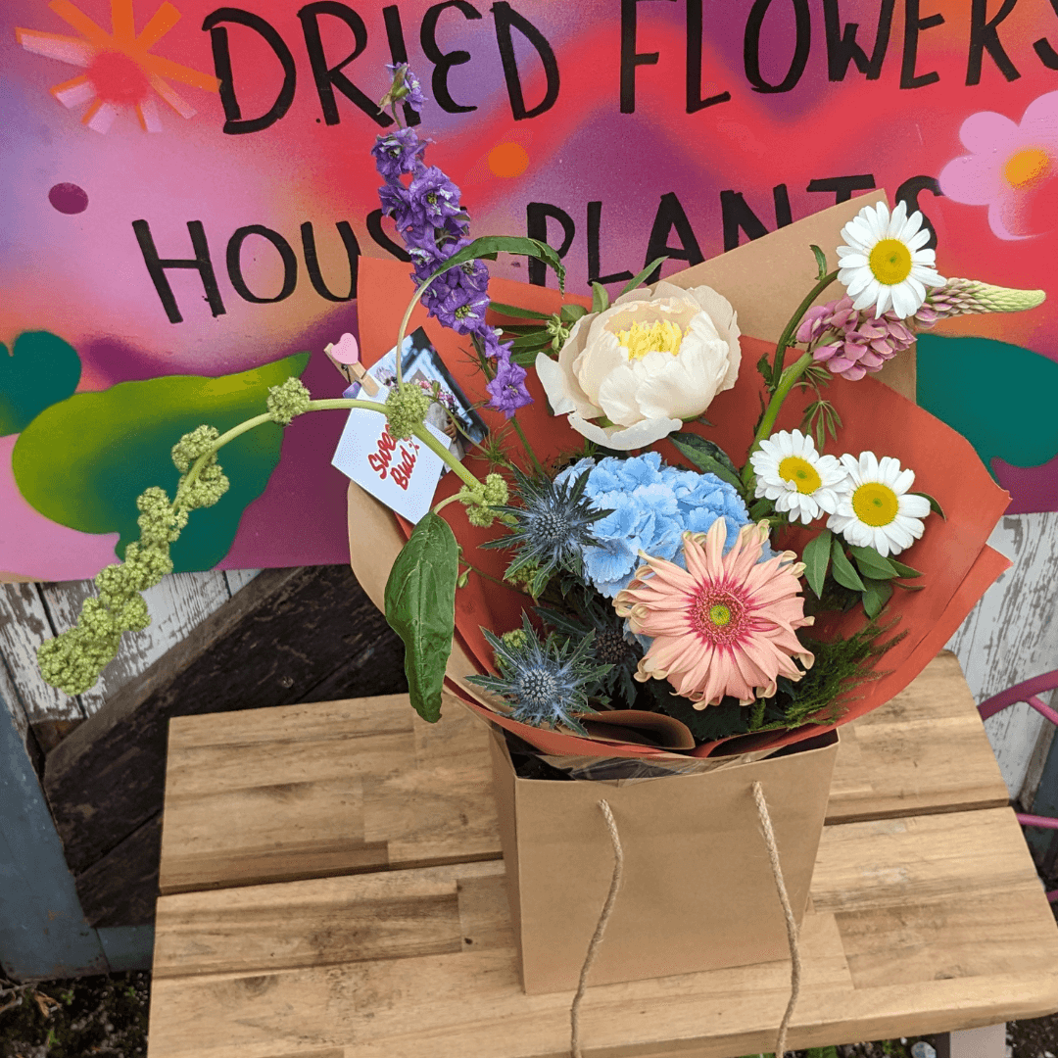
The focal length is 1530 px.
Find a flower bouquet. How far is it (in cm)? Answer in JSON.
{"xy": [646, 553], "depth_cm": 78.2}
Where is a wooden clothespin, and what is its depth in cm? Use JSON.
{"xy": [351, 362], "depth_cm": 84.5}
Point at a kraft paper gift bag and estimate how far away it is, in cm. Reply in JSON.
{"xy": [664, 864], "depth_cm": 89.4}
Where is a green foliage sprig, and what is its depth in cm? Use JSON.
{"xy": [136, 568], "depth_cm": 72.7}
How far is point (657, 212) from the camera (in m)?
1.058
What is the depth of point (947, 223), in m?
1.067
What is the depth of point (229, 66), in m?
0.980
